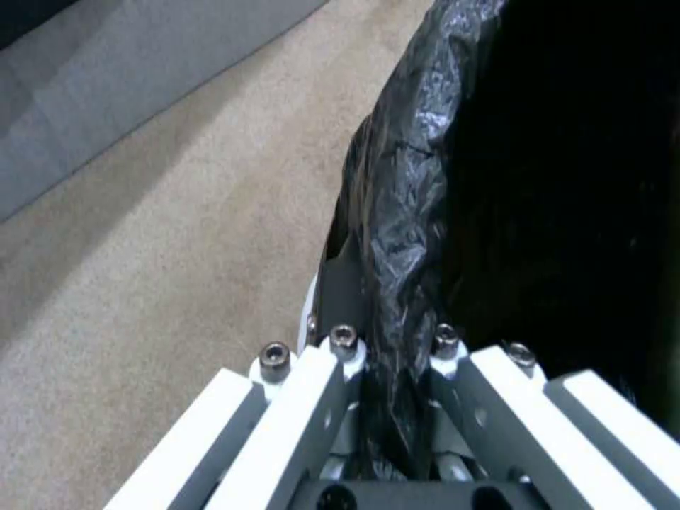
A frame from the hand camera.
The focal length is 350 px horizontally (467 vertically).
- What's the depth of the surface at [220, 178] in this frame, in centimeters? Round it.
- About 55 centimeters
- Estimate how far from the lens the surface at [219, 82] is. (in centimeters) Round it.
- About 64 centimeters
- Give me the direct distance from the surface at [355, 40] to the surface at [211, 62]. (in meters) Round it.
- About 0.30 meters
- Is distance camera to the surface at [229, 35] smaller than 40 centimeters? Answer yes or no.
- No
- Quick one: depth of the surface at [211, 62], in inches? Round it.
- About 24 inches
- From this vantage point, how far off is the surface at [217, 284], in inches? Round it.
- About 19 inches
